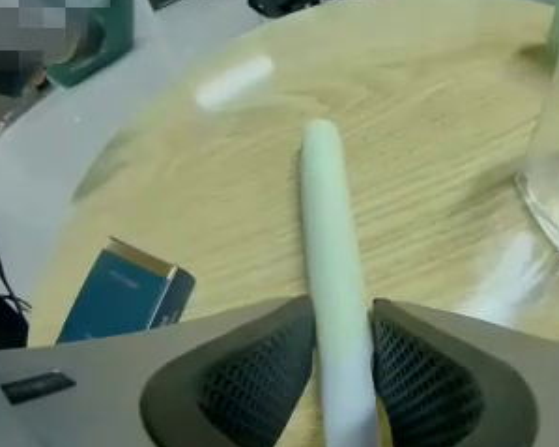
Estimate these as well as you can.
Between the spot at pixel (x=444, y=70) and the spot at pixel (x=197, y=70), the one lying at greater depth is the spot at pixel (x=197, y=70).
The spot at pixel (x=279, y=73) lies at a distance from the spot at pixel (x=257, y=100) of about 0.040 m.
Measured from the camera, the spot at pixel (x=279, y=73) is 0.255 m away.
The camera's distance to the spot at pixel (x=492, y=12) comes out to 0.210 m.
